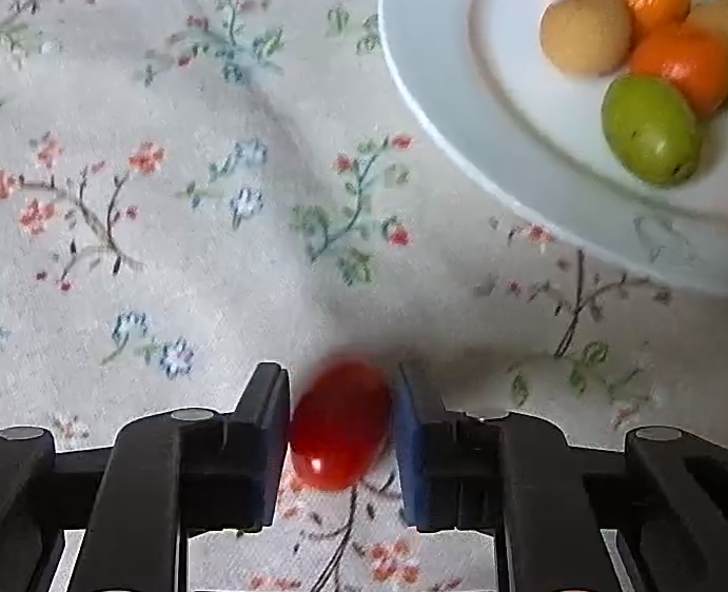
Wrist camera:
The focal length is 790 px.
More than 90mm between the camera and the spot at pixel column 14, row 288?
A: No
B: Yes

B

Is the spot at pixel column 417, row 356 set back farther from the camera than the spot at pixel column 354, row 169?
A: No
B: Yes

A

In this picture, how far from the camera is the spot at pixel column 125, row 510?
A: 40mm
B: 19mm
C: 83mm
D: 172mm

C

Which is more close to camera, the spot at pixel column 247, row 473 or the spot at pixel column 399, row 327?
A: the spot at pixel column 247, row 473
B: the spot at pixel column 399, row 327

A

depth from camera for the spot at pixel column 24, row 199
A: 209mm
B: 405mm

A

